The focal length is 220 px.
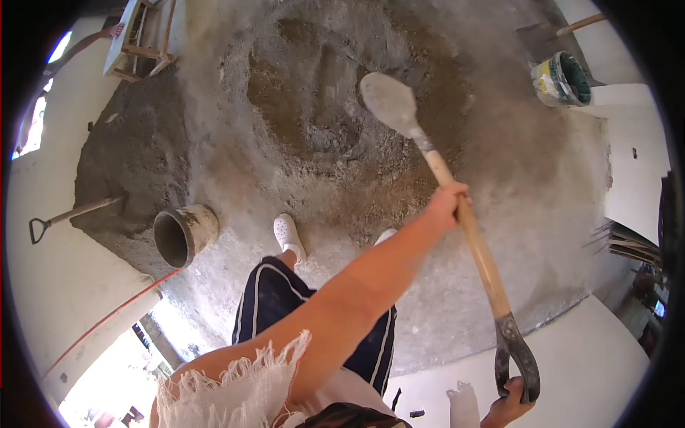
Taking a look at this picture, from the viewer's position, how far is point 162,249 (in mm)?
878

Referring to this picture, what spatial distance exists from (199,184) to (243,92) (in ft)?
2.015

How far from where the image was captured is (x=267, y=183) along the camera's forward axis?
99.8 cm

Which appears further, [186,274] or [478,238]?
[186,274]

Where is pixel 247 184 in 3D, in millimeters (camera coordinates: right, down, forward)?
(-498, -225, 1054)

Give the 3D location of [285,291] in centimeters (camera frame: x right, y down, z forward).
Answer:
(-17.2, 19.0, 62.3)

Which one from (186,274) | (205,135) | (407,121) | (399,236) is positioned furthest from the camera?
(186,274)

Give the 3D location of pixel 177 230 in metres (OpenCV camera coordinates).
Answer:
(-0.783, 0.014, 0.823)

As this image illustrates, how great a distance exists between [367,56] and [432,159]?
682 mm

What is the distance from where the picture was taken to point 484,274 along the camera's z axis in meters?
0.333

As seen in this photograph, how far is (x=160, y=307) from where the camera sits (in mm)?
1594

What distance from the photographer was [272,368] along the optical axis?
125 mm

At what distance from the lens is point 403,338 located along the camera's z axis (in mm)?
1241

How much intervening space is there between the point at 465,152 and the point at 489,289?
2.733ft

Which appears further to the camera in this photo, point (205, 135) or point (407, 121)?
point (205, 135)

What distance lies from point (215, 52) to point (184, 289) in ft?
5.628

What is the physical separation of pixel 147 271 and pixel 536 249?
2.975 metres

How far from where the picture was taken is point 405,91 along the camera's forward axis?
21.80 inches

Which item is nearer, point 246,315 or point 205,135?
point 246,315

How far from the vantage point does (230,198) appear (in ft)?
3.599

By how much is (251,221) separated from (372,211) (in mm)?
644

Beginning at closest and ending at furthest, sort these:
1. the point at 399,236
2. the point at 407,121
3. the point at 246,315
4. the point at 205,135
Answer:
the point at 399,236, the point at 246,315, the point at 407,121, the point at 205,135

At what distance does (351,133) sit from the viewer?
0.863 metres
